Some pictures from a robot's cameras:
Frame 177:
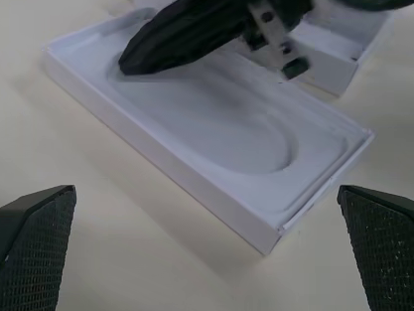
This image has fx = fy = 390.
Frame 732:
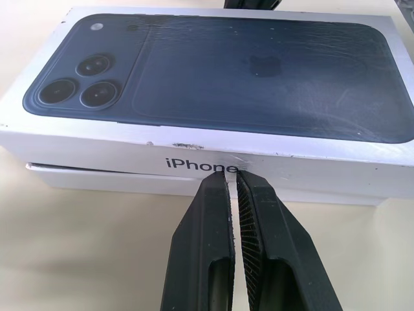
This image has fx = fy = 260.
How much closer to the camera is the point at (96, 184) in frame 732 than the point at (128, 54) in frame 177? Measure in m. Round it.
0.10 m
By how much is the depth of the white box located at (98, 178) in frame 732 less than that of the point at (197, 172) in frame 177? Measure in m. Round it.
0.07 m
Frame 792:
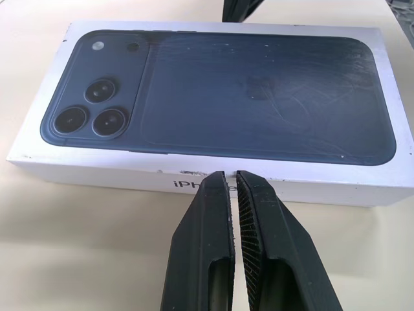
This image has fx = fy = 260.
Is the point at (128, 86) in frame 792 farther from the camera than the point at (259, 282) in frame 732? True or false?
true
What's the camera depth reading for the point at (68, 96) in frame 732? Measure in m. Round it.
0.11 m
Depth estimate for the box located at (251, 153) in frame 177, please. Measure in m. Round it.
0.22 m
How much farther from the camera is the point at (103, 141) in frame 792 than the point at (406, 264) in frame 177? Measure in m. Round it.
0.04 m
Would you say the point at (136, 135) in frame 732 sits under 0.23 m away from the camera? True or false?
true
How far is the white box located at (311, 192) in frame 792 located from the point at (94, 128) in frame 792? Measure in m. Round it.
0.11 m
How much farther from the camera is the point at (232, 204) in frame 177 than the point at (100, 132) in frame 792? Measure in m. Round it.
0.07 m
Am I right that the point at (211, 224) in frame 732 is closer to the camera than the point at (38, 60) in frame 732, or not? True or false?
true
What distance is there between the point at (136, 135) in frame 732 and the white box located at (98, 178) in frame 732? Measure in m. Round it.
0.04 m
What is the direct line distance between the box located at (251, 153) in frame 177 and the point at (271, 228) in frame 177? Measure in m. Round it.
0.06 m
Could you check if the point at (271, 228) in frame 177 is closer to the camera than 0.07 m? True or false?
false
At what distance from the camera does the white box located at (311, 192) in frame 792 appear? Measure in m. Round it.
0.11 m
